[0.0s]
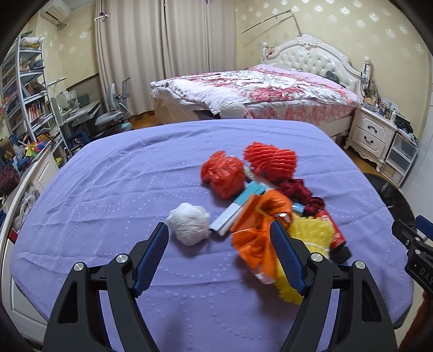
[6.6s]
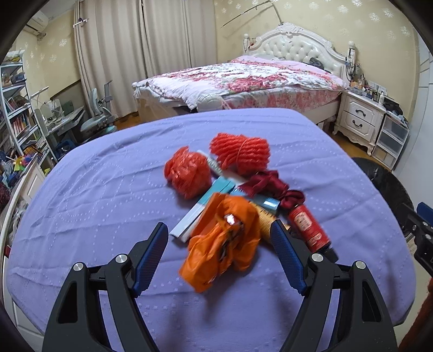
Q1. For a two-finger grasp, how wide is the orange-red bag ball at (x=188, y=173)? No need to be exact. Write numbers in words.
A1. Five centimetres.

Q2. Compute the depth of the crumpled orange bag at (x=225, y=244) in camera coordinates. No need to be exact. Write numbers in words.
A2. Eleven centimetres.

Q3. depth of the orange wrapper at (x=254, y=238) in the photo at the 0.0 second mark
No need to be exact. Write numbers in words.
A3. Fourteen centimetres.

